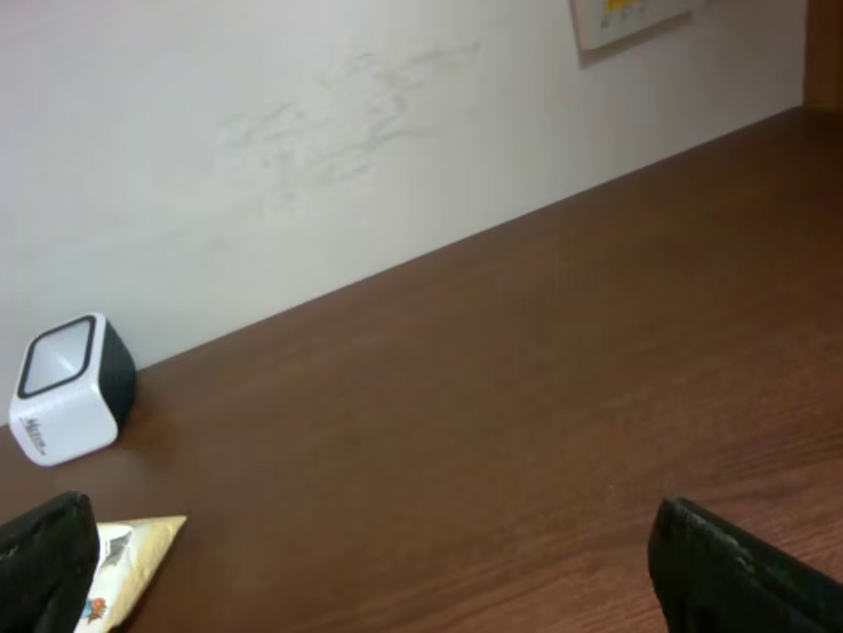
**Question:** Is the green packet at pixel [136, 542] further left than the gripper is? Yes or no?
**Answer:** Yes

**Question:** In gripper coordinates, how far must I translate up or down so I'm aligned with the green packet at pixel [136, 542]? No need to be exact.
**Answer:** Down 18 cm

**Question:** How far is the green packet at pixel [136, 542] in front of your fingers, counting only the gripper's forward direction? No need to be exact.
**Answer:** 17 cm

